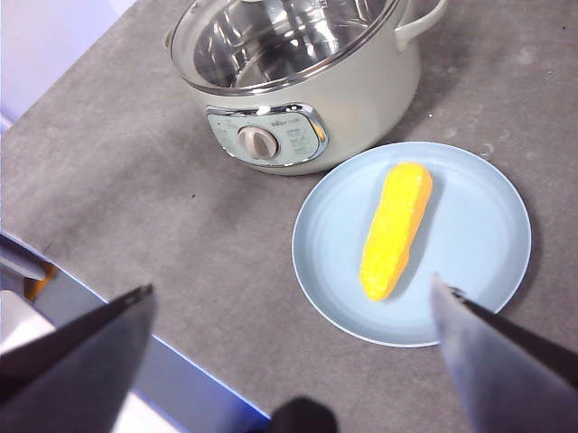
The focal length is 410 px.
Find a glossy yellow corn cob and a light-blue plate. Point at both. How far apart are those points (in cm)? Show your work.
Glossy yellow corn cob: at (408, 184), depth: about 35.8 cm
Light-blue plate: at (472, 239), depth: about 35.1 cm
Difference across the image: about 7.1 cm
Depth difference = 35.8 - 35.1 = 0.7 cm
Distance = sqrt(difference across the image^2 + depth difference^2) = sqrt(7.1^2 + 0.7^2) = 7.1 cm
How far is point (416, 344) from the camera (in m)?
0.31
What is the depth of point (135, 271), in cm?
46.3
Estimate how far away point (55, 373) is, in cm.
8.2
